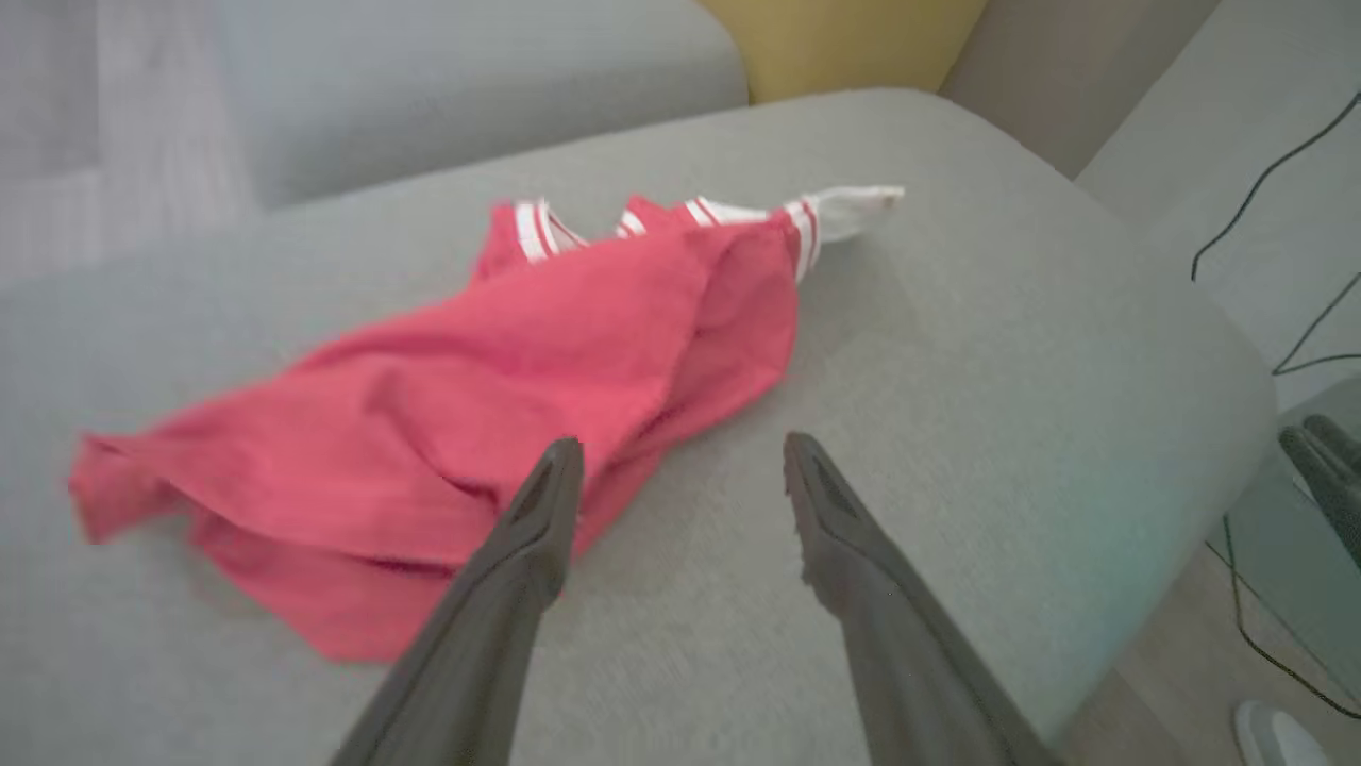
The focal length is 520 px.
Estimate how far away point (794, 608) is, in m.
0.236
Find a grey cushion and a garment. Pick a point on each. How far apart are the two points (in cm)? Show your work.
Grey cushion: pixel (389, 88), depth ≈ 46.7 cm
Garment: pixel (607, 342), depth ≈ 21.6 cm
Offset across the image ≈ 35.6 cm
Depth offset = 46.7 - 21.6 = 25.1 cm
Straight-line distance = √(offset across the image² + depth offset²) = √(35.6² + 25.1²) = 43.6 cm
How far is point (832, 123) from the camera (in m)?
0.481
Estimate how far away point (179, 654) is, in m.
0.184
